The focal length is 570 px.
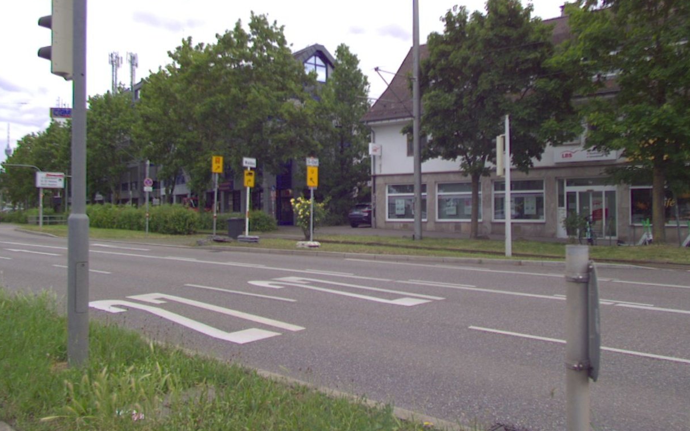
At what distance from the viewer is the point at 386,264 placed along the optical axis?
611 inches

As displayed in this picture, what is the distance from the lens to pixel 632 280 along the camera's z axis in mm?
11898

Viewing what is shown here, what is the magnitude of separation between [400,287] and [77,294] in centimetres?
572

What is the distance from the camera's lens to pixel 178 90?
36.6m

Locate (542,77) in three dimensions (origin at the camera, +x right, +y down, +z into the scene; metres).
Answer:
(7.42, -5.05, 21.16)

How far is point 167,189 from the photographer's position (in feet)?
163

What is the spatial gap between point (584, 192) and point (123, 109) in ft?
160

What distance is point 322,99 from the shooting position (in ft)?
122

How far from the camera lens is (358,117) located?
1597 inches

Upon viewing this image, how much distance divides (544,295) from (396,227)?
76.9 feet

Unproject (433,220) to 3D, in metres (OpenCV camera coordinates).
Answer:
(4.91, 0.29, 31.54)

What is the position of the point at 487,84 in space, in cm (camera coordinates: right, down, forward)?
(513, -462, 2038)

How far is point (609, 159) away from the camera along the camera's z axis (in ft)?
85.2

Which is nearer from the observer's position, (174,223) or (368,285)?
(368,285)

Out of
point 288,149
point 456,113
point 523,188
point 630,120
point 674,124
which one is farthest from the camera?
point 288,149

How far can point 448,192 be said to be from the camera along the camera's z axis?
31.6m

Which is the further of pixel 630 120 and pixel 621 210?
pixel 621 210

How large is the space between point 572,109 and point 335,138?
2226 centimetres

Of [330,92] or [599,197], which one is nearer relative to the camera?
[599,197]

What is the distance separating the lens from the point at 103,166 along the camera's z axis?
6037 centimetres

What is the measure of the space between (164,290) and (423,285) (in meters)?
4.81

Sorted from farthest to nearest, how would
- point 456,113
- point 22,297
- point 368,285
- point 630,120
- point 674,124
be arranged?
point 456,113
point 630,120
point 674,124
point 368,285
point 22,297

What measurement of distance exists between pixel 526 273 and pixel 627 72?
1260 centimetres
